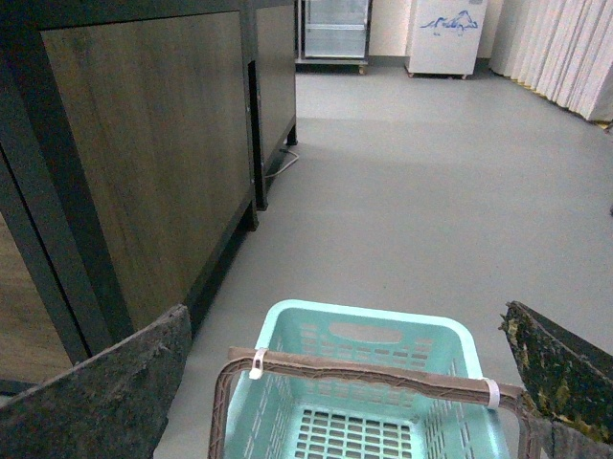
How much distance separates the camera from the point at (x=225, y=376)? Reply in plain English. The point at (x=225, y=376) appears at a camera distance of 35.4cm.
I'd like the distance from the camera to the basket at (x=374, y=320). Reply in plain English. Measured from the camera, the basket at (x=374, y=320) is 54.5cm away.
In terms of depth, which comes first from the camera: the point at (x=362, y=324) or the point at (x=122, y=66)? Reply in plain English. Of the point at (x=122, y=66) and the point at (x=362, y=324), the one nearer the lens is the point at (x=122, y=66).
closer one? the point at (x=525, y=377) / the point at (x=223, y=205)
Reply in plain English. Comparing how far the point at (x=525, y=377) and the point at (x=223, y=205) are from the camera, the nearer is the point at (x=525, y=377).
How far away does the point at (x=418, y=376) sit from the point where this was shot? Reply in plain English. The point at (x=418, y=376) lies at roughly 32.2cm from the camera.
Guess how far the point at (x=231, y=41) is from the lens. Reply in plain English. Measured from the camera, the point at (x=231, y=41) is 86.9cm away.
